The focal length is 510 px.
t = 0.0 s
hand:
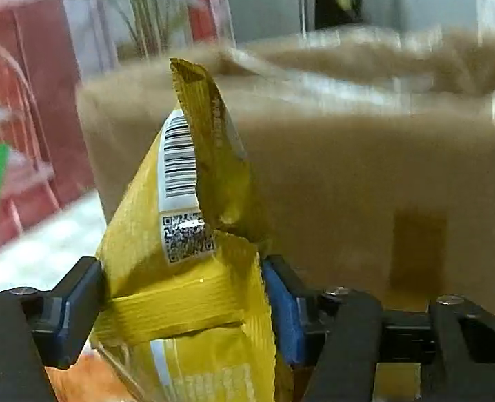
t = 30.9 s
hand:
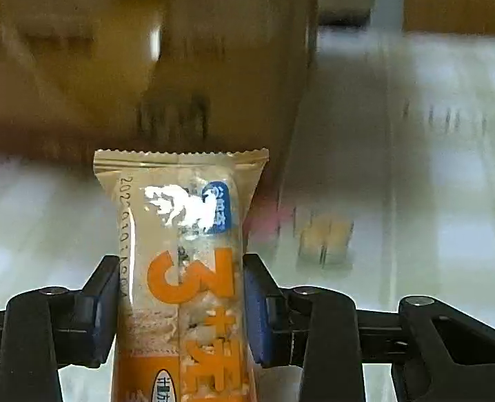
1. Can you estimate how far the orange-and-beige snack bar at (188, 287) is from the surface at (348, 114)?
28.4 cm.
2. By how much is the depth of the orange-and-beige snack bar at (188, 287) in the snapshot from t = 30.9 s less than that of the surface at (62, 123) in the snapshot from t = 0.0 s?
96.4 cm.
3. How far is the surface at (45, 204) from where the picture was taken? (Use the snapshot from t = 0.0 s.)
110.3 cm.
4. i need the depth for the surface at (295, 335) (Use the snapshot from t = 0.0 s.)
9.6 cm.
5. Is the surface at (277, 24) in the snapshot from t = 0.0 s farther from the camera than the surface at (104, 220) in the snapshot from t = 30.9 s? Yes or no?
Yes.
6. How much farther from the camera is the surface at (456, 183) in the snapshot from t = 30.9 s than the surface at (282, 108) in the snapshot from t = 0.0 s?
4.3 cm.
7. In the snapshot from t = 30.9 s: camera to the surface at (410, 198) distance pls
30.9 cm.
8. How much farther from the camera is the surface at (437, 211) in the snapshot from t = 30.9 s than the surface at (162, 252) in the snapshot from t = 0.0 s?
17.4 cm.
